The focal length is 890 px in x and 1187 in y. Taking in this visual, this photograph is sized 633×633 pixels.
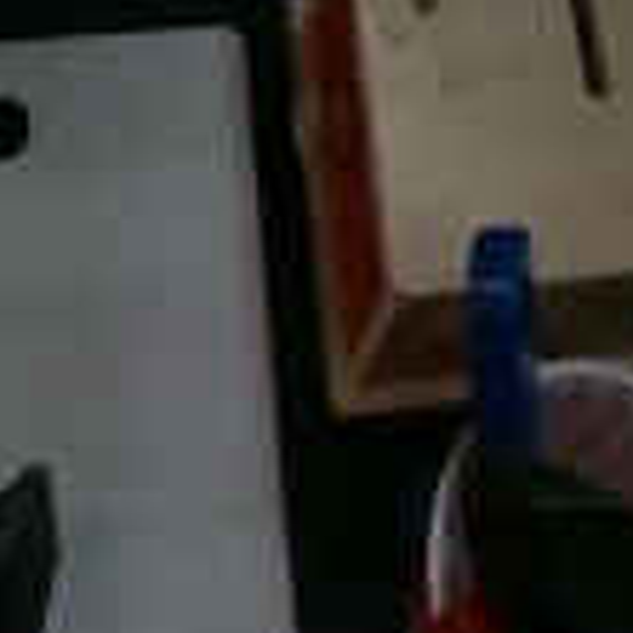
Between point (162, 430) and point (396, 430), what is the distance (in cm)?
9.5

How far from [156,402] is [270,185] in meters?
0.084

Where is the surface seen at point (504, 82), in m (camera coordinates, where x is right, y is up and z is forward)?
(0.057, 0.053, 0.285)

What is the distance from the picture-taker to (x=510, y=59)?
28.7cm

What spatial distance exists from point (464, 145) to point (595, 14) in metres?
0.058

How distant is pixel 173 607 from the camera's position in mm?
334

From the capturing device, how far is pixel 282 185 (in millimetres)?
378

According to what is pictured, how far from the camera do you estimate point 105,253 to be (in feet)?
1.161

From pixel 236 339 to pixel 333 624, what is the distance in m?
0.093

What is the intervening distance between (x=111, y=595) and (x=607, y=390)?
184 mm

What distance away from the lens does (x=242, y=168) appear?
0.375m

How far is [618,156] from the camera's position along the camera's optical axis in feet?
0.949

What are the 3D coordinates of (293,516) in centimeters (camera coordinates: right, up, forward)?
(-1.0, -5.9, 35.2)

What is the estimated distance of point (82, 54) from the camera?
0.367 meters

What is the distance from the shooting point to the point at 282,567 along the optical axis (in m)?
0.347

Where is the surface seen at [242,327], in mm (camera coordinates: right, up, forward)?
(-31, -4, 362)

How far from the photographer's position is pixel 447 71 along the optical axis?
0.281 m

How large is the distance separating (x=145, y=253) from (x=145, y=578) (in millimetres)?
97
